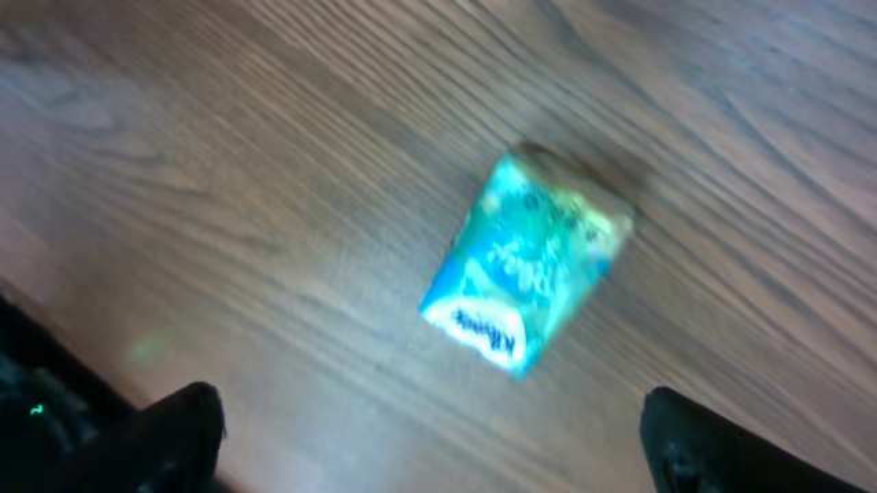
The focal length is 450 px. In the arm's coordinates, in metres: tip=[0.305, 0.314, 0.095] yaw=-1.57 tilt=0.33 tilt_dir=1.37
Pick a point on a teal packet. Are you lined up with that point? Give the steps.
Teal packet: pixel (546, 230)
Where the gripper would land: (497, 277)
Offset right in the image ≈ 0.014 m
Offset up in the image ≈ 0.019 m
Image right, in the arm's axes = (cos(yaw), sin(yaw)) = (cos(-1.57), sin(-1.57)) = (0.001, -1.000)
Image up, in the arm's axes = (-sin(yaw), cos(yaw)) = (1.000, 0.001)
Move = offset right * image right + offset up * image up = 0.014 * (0.001, -1.000) + 0.019 * (1.000, 0.001) = (0.019, -0.014) m
Goal = tip + move = (0.305, 0.314) + (0.019, -0.014) = (0.324, 0.300) m
Length of the move = sqrt(0.019^2 + (-0.014)^2) = 0.024 m
Lined up (within 0.02 m)? 0.024 >= 0.02, so no
